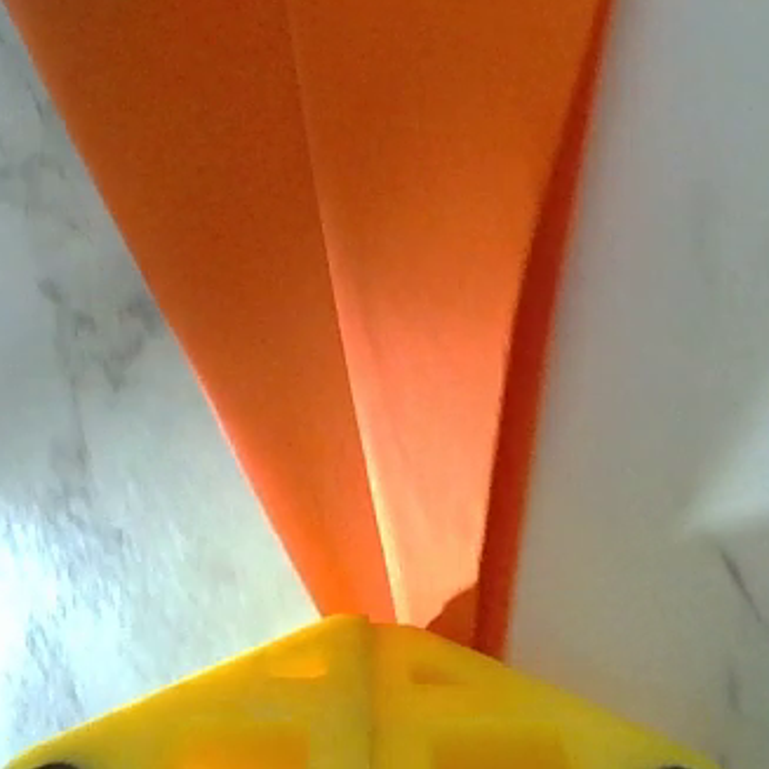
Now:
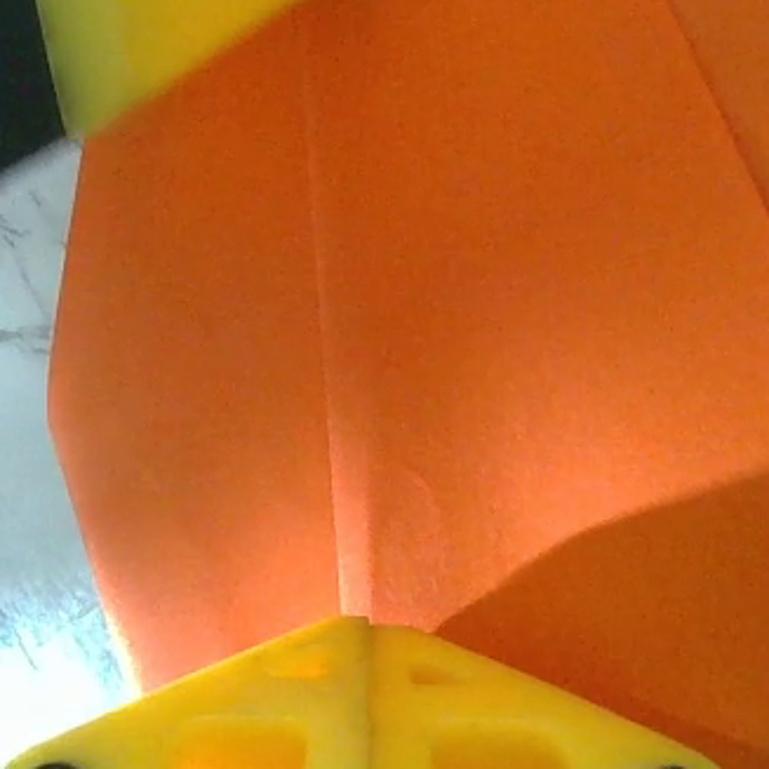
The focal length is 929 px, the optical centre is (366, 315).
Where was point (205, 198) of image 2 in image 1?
[177, 27]
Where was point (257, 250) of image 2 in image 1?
[227, 77]
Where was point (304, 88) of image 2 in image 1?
out of view
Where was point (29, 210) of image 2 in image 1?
out of view
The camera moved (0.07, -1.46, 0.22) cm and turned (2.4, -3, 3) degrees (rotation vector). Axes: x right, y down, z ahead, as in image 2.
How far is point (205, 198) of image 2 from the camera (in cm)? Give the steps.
Same point in image 1: (177, 27)
Lens distortion: small
With the camera's turn undone = (177, 27) rotated by (-2.4, 3, -3) degrees = (216, 80)
Shift in y = 80 - 198 = -118 px
Pixels from centre = 80 - 315 = -235 px
Depth = (focal length × move down - pixels from centre × move ahead) / shift = (929 × (-1.46) - (-235) × 0.22) / (-118) = (-1356.34 - (-51.7)) / (-118) = -1304.64 / (-118) = 11.1 cm
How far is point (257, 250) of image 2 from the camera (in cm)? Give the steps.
Same point in image 1: (227, 77)
Lens distortion: small
With the camera's turn undone = (227, 77) rotated by (-2.4, 3, -3) degrees = (266, 126)
Shift in y = 126 - 250 = -124 px
Pixels from centre = 126 - 315 = -189 px
Depth = (focal length × move down - pixels from centre × move ahead) / shift = (929 × (-1.46) - (-189) × 0.22) / (-124) = (-1356.34 - (-41.58)) / (-124) = -1314.76 / (-124) = 10.6 cm
